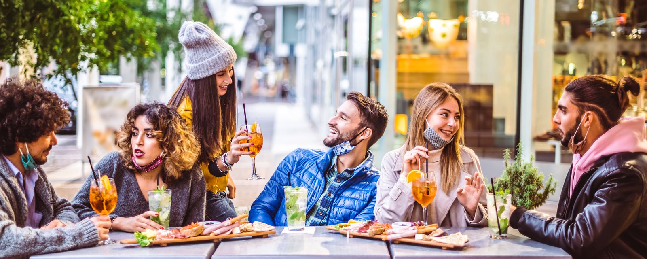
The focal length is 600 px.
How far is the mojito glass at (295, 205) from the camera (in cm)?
238.1
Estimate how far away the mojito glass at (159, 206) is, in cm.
234.6
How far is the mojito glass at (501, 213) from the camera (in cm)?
229.9
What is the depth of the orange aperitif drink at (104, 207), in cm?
224.6
